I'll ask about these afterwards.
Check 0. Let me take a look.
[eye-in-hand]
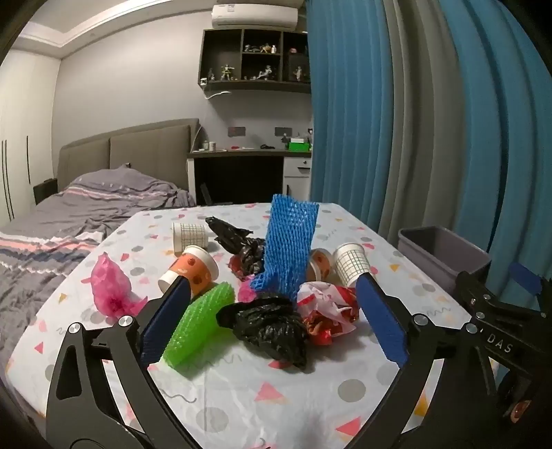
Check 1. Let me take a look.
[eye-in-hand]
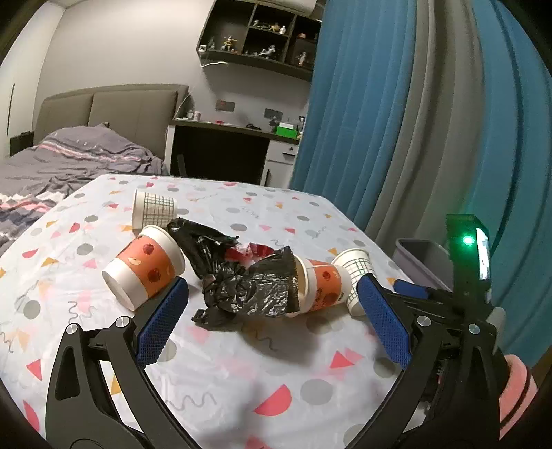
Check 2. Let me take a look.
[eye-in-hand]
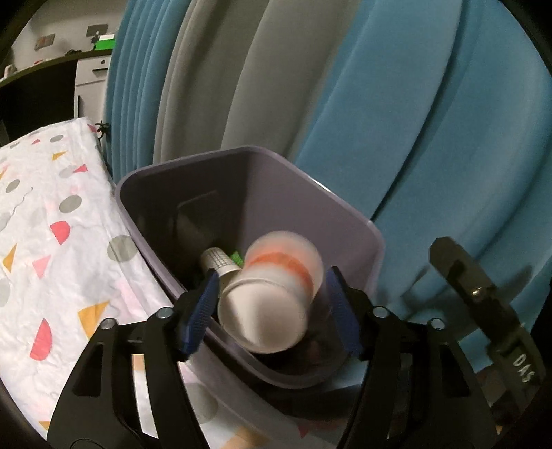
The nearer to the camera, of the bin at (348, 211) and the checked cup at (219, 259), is the bin.
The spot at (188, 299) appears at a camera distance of 8.6 centimetres.
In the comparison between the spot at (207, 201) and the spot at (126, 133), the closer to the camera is the spot at (207, 201).
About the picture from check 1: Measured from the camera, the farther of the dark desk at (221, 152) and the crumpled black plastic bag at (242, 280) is the dark desk.
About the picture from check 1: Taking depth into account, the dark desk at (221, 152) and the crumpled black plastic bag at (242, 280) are 156.5 centimetres apart.
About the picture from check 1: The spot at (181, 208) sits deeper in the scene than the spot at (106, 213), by 9.8 centimetres.
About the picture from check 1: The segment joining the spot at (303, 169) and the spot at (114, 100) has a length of 171.0 centimetres.
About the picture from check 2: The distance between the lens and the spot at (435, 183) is 17.3 centimetres.
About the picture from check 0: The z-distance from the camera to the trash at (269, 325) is 21.8 centimetres.
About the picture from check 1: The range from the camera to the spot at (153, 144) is 135.9 centimetres.
